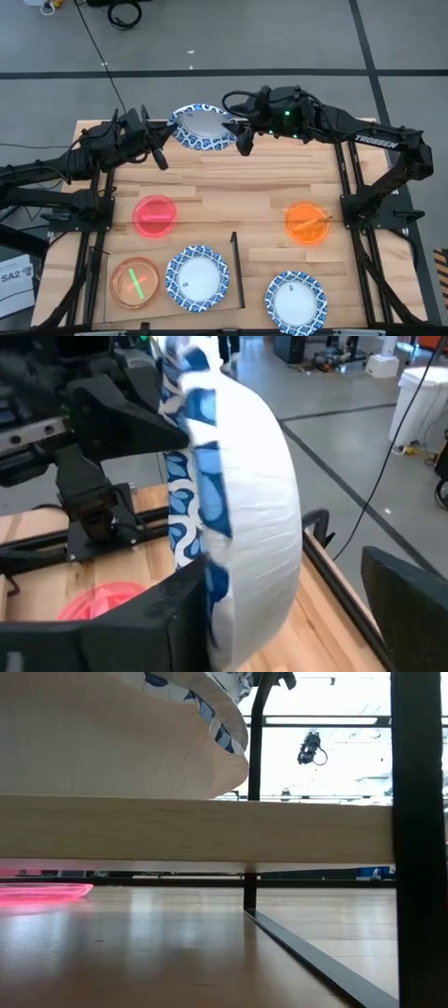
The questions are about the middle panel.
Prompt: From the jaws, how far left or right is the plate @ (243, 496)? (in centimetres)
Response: Roughly 1.7cm left.

